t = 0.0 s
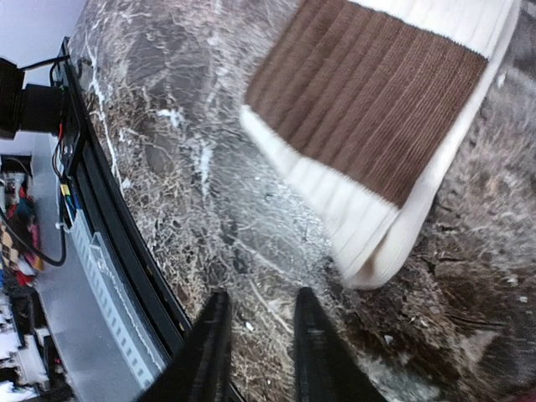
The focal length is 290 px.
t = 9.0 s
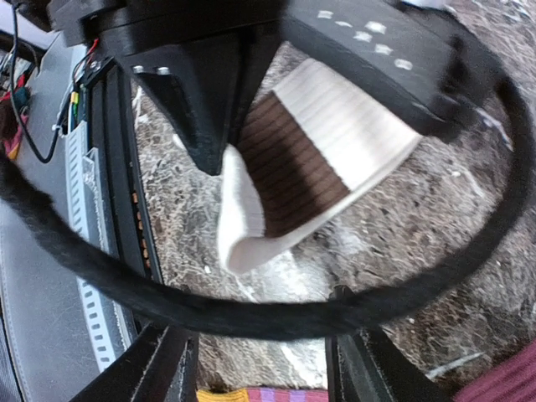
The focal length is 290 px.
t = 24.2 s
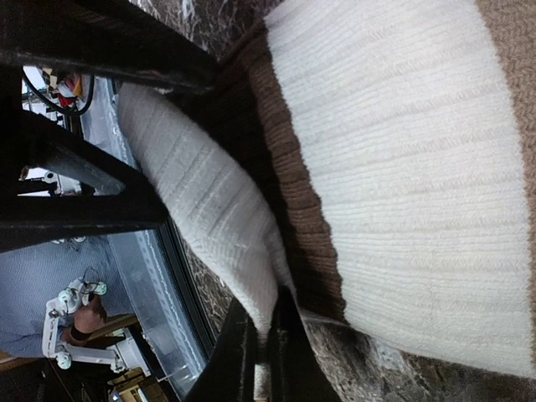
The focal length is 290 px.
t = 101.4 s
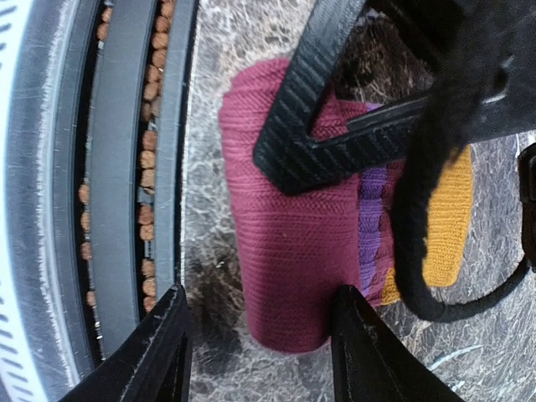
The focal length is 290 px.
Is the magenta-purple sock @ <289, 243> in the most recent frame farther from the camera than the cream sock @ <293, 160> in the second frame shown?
no
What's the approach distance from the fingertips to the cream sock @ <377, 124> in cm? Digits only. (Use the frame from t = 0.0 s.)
4.4
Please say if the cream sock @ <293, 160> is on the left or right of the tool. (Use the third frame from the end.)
right
